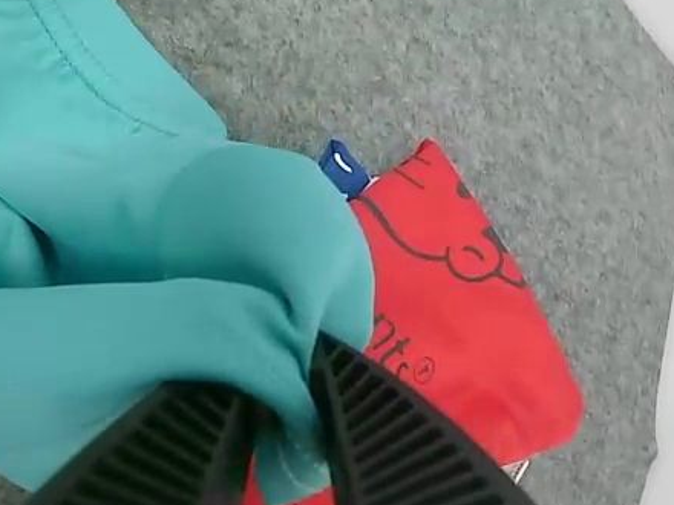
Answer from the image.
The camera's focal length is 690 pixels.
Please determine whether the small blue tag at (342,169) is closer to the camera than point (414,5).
Yes
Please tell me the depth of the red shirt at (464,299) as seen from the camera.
Roughly 30.0 centimetres from the viewpoint.
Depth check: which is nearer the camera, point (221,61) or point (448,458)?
Point (448,458) is in front.
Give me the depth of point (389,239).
Maybe 28.2 centimetres.
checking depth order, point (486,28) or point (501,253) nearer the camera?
That's point (501,253).
